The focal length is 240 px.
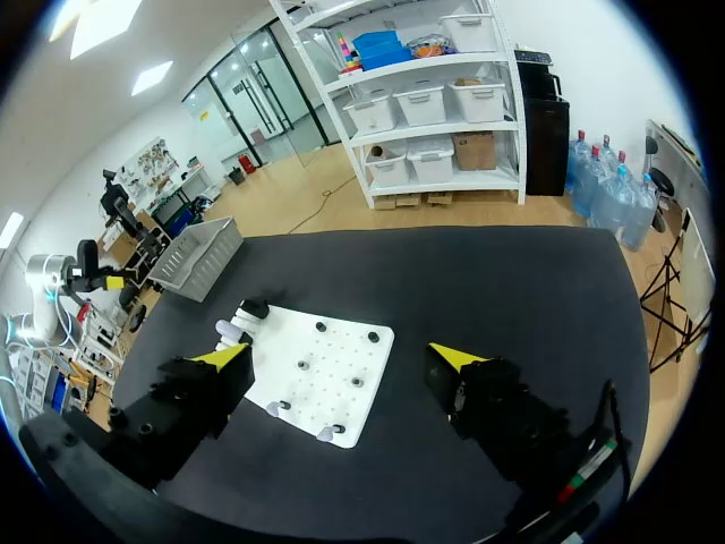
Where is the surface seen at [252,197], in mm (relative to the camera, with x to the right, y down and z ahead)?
(-1329, -926, 3053)

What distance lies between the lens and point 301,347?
319 millimetres

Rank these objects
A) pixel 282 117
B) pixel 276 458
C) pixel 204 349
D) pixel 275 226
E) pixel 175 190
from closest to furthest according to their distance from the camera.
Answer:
pixel 276 458 < pixel 204 349 < pixel 275 226 < pixel 282 117 < pixel 175 190

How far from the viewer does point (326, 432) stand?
7.99 inches

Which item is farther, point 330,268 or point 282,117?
point 282,117

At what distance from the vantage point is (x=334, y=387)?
0.862 ft

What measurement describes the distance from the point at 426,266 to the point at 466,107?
3.850ft

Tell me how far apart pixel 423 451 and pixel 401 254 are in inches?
11.21

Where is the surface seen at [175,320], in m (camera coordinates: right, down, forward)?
(-0.455, 0.147, 0.499)

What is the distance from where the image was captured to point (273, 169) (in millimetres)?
3573

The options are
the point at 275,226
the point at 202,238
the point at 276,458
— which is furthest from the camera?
the point at 275,226

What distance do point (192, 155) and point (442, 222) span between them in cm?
455.6

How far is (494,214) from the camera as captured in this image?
132.1 cm

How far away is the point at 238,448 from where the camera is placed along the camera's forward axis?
0.24 meters

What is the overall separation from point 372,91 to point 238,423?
2.00 metres

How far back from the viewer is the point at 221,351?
8.8 cm

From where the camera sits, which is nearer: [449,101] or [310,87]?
[449,101]

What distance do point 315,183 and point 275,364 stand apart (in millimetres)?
2488

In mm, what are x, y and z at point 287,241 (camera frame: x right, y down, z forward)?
(-135, -50, 521)

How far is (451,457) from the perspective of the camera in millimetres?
164

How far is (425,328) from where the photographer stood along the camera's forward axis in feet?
0.91

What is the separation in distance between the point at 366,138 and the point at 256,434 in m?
1.55

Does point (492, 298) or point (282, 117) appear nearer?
point (492, 298)
